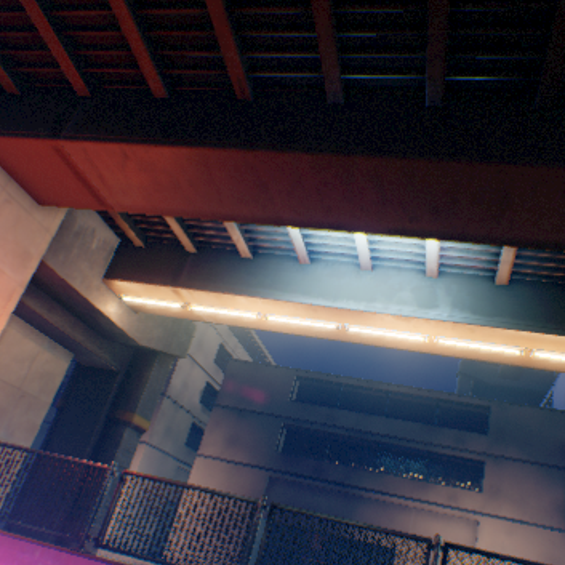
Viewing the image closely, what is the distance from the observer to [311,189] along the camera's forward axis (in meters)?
9.71

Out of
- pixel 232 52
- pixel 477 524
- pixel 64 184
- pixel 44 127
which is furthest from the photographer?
pixel 477 524

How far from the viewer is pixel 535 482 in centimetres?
2369

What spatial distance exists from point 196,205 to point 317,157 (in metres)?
3.38

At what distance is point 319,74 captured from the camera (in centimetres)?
941

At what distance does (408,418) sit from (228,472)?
1063 cm

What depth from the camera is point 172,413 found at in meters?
32.1

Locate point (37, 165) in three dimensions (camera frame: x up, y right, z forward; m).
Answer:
(2.37, -5.05, 11.69)

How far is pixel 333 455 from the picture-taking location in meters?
28.1

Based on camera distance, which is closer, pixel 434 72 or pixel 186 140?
pixel 434 72

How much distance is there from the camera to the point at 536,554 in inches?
867

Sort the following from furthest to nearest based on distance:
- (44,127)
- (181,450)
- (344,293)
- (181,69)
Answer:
(181,450) → (344,293) → (44,127) → (181,69)

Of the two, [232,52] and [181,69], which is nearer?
[232,52]

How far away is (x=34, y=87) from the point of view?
11913 millimetres

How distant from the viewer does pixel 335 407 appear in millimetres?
28674

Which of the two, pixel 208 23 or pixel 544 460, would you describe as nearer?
pixel 208 23

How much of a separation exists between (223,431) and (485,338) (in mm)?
20169

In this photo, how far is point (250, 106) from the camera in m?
9.97

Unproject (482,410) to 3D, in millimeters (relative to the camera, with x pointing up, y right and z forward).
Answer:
(-7254, 11319, 27200)

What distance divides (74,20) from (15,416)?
11.9m

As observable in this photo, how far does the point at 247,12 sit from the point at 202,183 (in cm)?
309

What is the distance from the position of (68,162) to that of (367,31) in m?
6.51

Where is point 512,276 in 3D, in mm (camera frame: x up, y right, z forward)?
(131, 5951, 12662)
